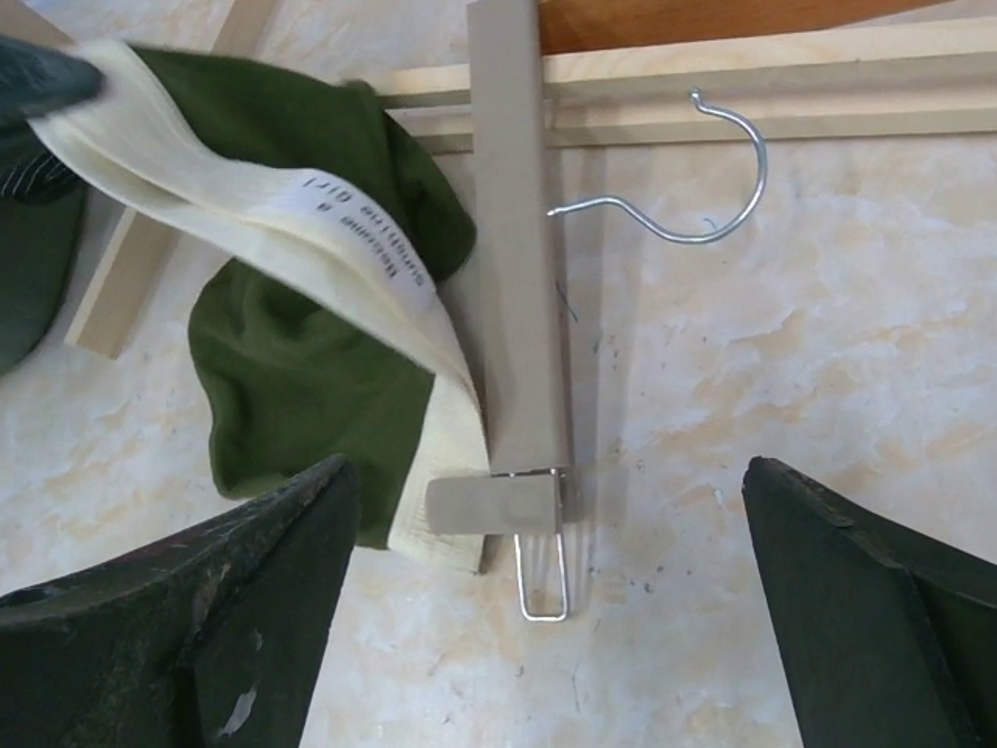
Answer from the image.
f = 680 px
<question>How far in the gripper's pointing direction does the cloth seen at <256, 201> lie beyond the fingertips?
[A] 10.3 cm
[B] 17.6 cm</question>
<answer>A</answer>
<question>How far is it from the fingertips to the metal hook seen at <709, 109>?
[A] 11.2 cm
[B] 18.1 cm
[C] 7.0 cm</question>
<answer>B</answer>
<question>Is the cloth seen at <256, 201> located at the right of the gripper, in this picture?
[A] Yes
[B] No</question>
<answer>B</answer>
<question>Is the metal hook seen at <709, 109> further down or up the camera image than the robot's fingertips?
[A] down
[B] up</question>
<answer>B</answer>
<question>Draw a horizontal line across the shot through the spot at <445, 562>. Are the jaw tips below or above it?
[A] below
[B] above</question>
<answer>B</answer>
